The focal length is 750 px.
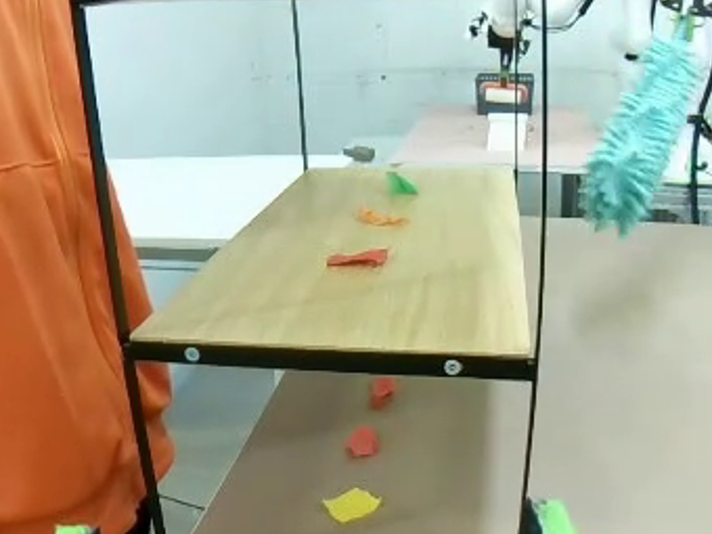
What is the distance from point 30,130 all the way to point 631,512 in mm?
505

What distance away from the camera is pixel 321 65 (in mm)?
3586

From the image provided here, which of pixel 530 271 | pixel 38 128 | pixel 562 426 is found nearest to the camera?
pixel 38 128

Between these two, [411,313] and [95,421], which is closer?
[411,313]

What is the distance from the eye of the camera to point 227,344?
1.186 feet

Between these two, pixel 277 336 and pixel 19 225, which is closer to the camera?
pixel 277 336

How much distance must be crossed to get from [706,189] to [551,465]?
5.295 ft

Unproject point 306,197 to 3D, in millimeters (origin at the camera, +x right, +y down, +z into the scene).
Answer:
(-39, -56, 605)

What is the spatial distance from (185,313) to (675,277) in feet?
2.23

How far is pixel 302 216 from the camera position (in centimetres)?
55.5

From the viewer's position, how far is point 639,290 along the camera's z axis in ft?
2.73

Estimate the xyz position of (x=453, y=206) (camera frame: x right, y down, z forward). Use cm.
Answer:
(7.4, -4.6, 56.8)

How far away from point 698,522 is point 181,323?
358mm

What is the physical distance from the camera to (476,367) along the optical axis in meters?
0.34

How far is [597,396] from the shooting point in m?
0.62

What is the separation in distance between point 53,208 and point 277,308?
23.5 centimetres

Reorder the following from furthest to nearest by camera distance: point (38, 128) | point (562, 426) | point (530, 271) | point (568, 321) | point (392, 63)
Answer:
1. point (392, 63)
2. point (530, 271)
3. point (568, 321)
4. point (562, 426)
5. point (38, 128)

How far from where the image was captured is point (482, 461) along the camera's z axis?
536 mm

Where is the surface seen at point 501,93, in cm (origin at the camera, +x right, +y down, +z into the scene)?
(41.6, -49.2, 208.3)

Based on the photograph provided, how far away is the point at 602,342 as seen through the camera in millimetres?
714

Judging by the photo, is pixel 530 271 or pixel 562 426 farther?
pixel 530 271

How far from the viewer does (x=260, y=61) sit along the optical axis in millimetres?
3511

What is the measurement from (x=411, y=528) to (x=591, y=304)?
41.7 centimetres
